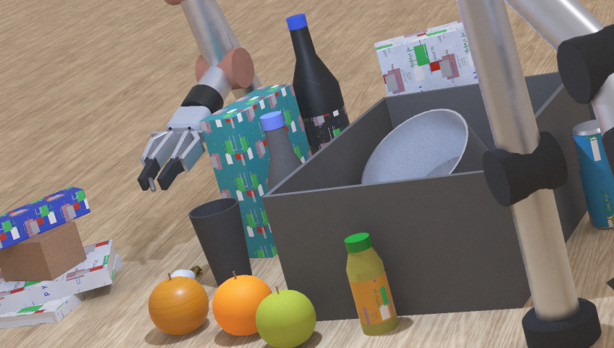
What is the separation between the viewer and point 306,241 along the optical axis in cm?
171.9

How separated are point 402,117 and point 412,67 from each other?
0.156m

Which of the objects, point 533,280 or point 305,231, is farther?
point 305,231

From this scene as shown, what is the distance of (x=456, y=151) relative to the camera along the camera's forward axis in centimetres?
196.2

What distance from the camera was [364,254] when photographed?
164.1 cm

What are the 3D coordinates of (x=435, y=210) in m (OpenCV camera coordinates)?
(0.149, 0.042, 1.627)

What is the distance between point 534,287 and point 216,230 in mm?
577

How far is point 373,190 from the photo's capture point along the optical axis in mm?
1653

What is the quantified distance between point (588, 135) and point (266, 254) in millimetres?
529

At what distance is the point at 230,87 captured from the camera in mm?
2186

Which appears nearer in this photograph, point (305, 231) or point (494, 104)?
point (494, 104)

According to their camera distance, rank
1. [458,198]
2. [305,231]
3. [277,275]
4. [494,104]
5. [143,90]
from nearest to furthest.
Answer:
1. [494,104]
2. [458,198]
3. [305,231]
4. [277,275]
5. [143,90]

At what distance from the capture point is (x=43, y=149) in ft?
10.499

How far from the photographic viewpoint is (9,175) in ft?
9.949

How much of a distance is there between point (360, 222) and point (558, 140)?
12.04 inches

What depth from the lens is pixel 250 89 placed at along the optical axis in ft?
7.355

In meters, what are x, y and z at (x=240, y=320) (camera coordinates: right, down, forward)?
(-0.082, 0.180, 1.735)
